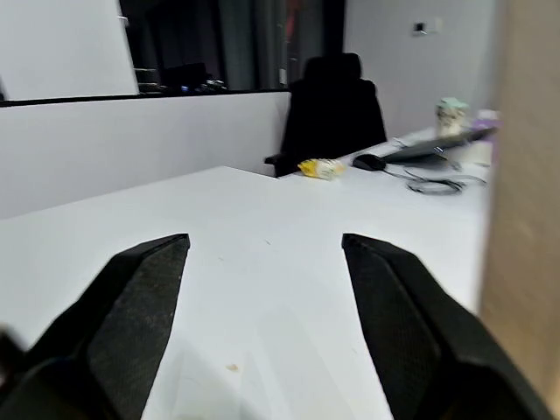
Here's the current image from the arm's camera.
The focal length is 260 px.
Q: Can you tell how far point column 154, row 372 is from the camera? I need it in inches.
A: 3.0 in
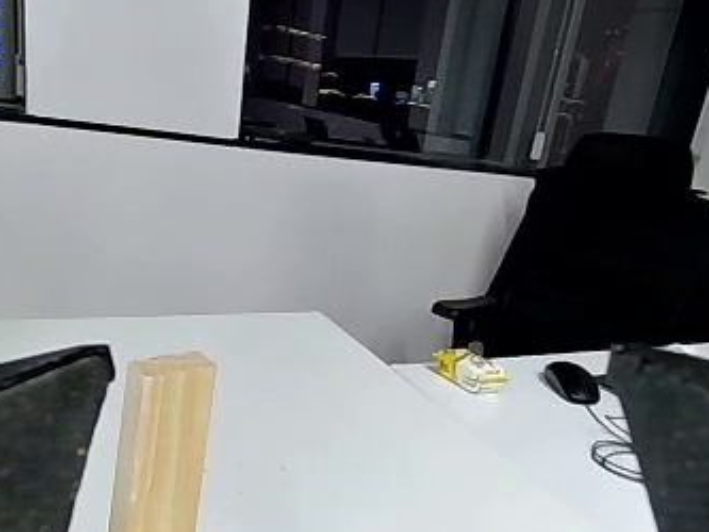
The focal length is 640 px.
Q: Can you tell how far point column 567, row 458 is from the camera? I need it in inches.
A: 29.0 in
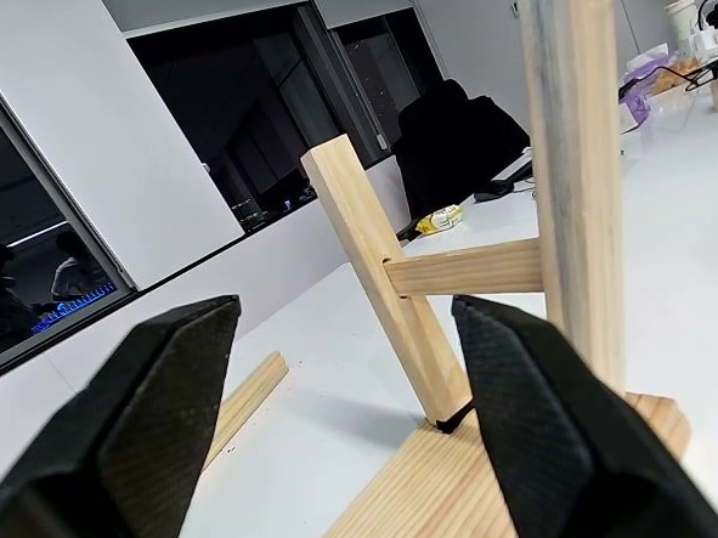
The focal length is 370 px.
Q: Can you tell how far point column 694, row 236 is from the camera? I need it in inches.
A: 13.7 in
